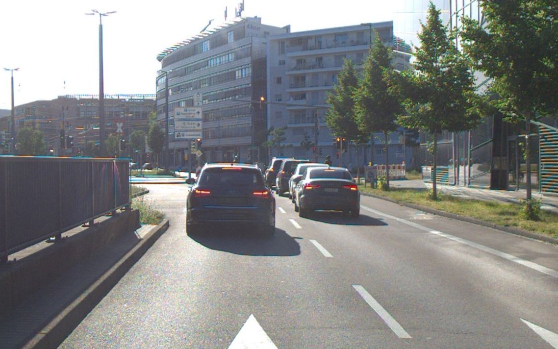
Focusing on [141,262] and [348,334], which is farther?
[141,262]

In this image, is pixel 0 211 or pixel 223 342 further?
pixel 0 211

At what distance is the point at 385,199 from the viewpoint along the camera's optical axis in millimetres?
34873

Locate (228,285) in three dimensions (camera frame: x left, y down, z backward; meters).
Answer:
(0.63, 1.33, -10.34)

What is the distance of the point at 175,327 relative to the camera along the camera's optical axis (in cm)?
770

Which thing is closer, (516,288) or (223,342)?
(223,342)

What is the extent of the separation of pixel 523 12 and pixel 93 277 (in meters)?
14.3

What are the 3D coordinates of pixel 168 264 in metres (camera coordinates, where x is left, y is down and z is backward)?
(1.64, 1.27, -12.20)

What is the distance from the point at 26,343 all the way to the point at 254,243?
30.4 ft

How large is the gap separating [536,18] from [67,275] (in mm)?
14830

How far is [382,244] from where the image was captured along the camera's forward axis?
52.0ft

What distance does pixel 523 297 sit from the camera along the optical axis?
32.7ft

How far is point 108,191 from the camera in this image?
14317 millimetres

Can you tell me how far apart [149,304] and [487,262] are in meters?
6.42

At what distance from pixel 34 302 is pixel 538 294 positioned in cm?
595

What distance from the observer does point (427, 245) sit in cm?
1582

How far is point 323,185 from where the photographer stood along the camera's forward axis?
915 inches

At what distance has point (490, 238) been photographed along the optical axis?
57.5ft

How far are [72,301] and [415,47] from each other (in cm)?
2448

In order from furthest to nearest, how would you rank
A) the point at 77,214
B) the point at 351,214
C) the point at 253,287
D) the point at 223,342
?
the point at 351,214
the point at 77,214
the point at 253,287
the point at 223,342

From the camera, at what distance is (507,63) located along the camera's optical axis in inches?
797

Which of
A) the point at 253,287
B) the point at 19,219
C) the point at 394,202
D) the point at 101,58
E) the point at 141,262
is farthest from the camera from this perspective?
the point at 101,58

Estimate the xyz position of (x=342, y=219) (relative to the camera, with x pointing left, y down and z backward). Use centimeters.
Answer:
(-173, 118, -2260)
